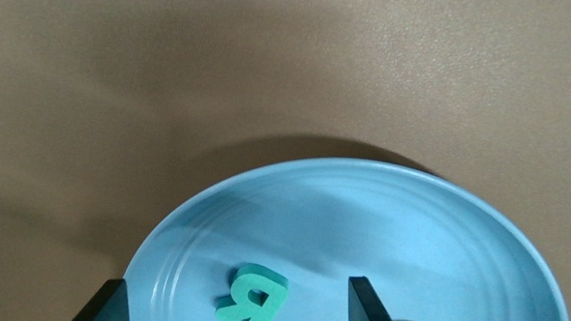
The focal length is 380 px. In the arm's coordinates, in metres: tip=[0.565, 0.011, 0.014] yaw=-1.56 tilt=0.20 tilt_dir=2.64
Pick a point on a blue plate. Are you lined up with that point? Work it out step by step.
Blue plate: at (455, 241)
Going straight down, the gripper lands at: (241, 271)
Gap right in the image: about 0.094 m
Gap up in the image: about 0.017 m
Image right, in the arm's axes = (cos(yaw), sin(yaw)) = (cos(-1.56), sin(-1.56)) = (0.011, -1.000)
Image up, in the arm's axes = (-sin(yaw), cos(yaw)) = (1.000, 0.011)
Move = gap right * image right + gap up * image up = 0.094 * (0.011, -1.000) + 0.017 * (1.000, 0.011) = (0.018, -0.094) m
Goal = tip + move = (0.565, 0.011) + (0.018, -0.094) = (0.583, -0.083) m
Length of the move = sqrt(0.018^2 + (-0.094)^2) = 0.096 m
Lined up (within 0.02 m)? 0.096 >= 0.02, so no
